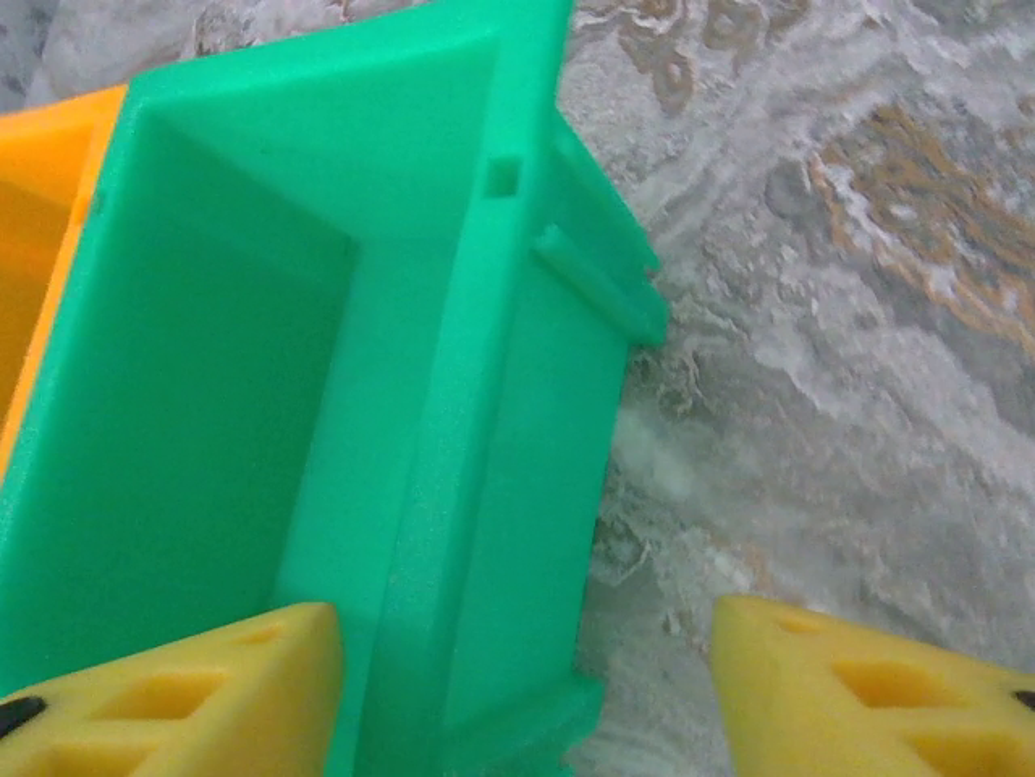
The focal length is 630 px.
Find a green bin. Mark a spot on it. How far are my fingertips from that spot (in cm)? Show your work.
Where the fingertips would meet: pixel (526, 628), depth ≈ 9.3 cm
Green bin: pixel (469, 421), depth ≈ 8.8 cm
Forward = object depth - fingertip depth = 8.8 - 9.3 = -0.5 cm
Right of the fingertips ≈ -0.8 cm
Down from the fingertips ≈ -3.1 cm
Distance = sqrt(forward^2 + right^2 + down^2) = sqrt((-0.5)^2 + (-0.8)^2 + (-3.1)^2) = 3.2 cm
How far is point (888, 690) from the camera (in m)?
0.071
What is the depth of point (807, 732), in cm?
6.4
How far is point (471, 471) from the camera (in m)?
0.087
